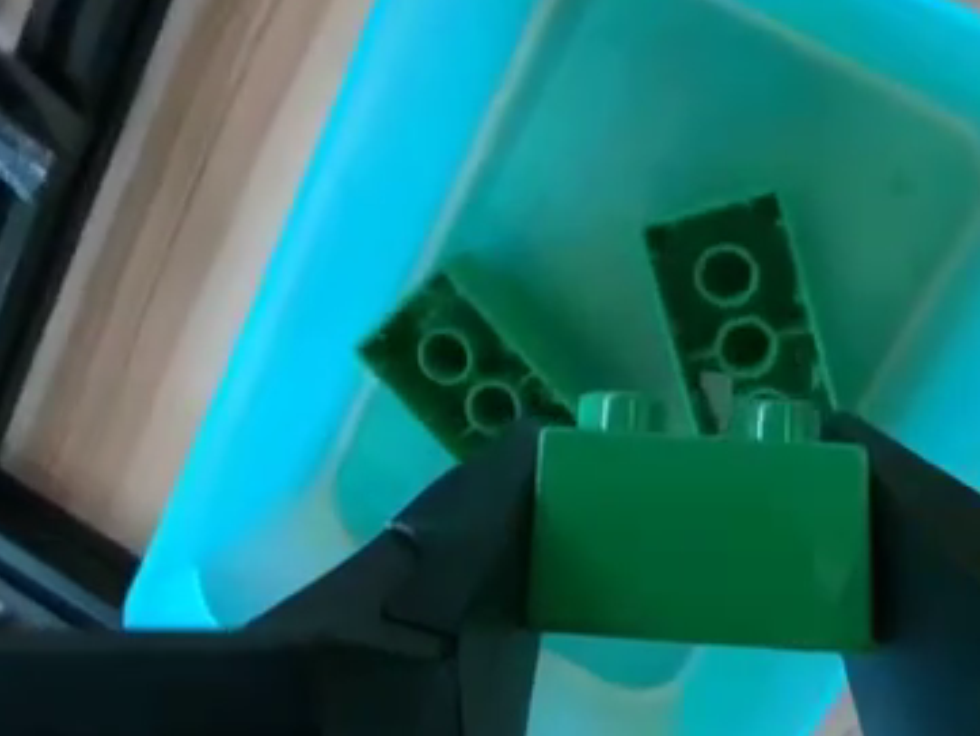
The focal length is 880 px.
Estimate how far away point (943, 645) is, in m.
0.07
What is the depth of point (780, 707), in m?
0.21
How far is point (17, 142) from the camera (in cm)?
20.3
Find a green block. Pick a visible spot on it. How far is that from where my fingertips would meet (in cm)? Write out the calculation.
Where the fingertips would meet: at (684, 463), depth ≈ 11.0 cm
Green block: at (696, 530), depth ≈ 8.0 cm
Ahead = object depth − fingertip depth = 8.0 − 11.0 = -3.0 cm
Right of the fingertips ≈ -0.2 cm
Down from the fingertips ≈ 0.1 cm
Straight-line distance = √(ahead² + right² + down²) = √((-3.0)² + (-0.2)² + 0.1²) = 3.0 cm
